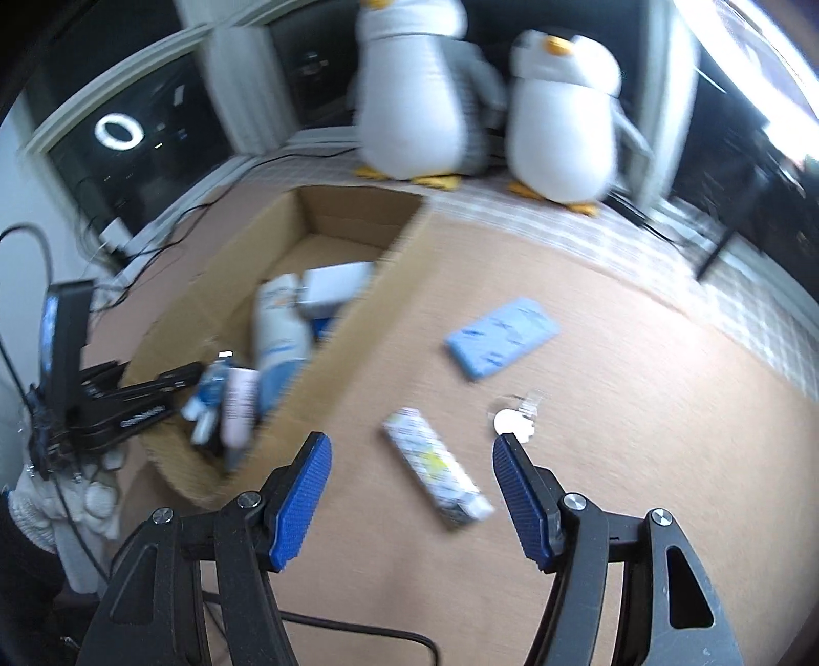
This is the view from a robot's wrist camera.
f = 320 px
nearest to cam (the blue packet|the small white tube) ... small white tube
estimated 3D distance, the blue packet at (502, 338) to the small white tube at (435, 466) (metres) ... 0.10
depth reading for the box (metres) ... 0.20
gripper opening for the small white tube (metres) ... 0.03
